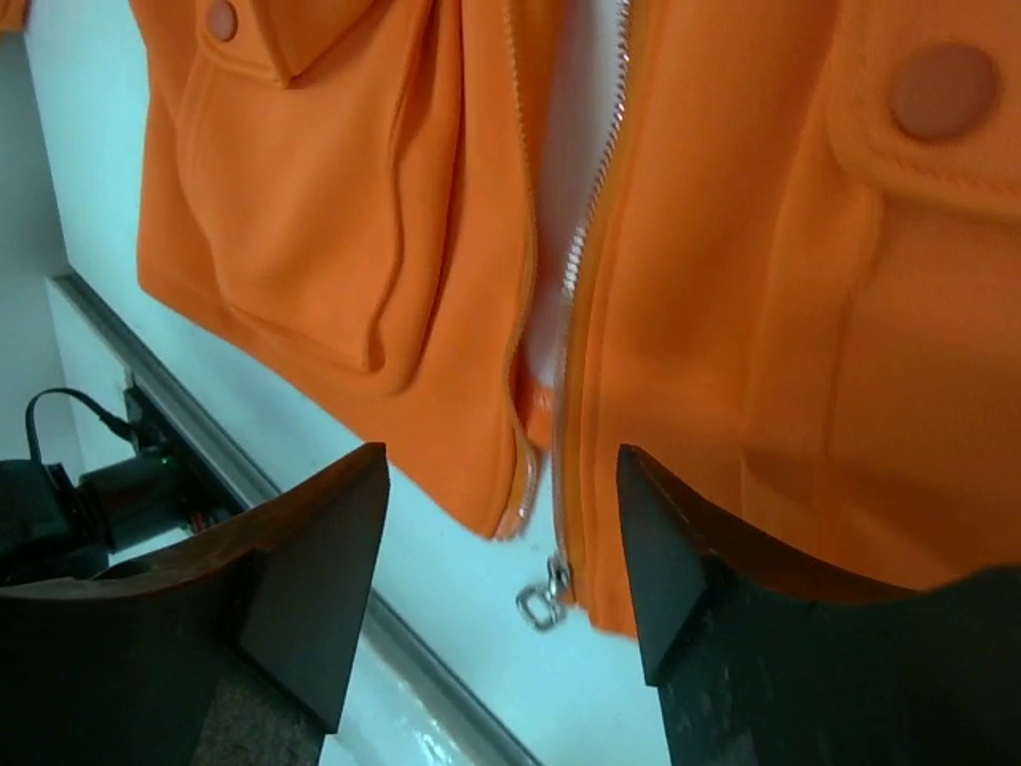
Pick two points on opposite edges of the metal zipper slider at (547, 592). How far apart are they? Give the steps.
Actual size: about 1.5 cm
Endpoints: (536, 582), (567, 610)
Size in the image = sqrt((567 - 536)^2 + (610 - 582)^2) = 42 px
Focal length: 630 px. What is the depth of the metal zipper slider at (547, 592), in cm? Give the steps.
Distance from the camera = focal length * actual size / size in the image = 630 * 1.5 / 42 = 22.5 cm
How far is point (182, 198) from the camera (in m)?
0.317
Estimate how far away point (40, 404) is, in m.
0.682
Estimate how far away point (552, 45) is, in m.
0.163
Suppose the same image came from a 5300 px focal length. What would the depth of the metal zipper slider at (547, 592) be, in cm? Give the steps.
Distance from the camera = focal length * actual size / size in the image = 5300 * 1.5 / 42 = 189.3 cm
